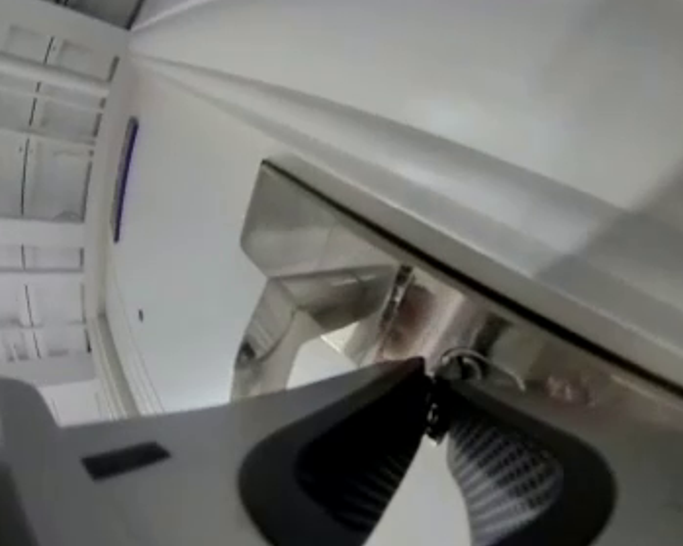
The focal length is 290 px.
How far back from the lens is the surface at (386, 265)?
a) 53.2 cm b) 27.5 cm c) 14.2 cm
c) 14.2 cm
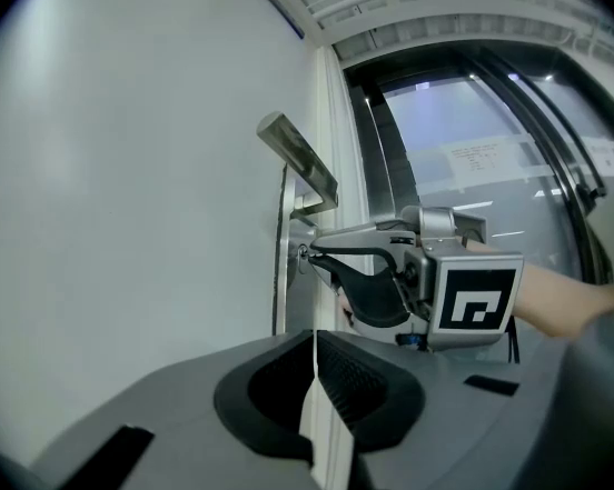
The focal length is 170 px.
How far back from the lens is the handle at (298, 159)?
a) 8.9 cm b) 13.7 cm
b) 13.7 cm
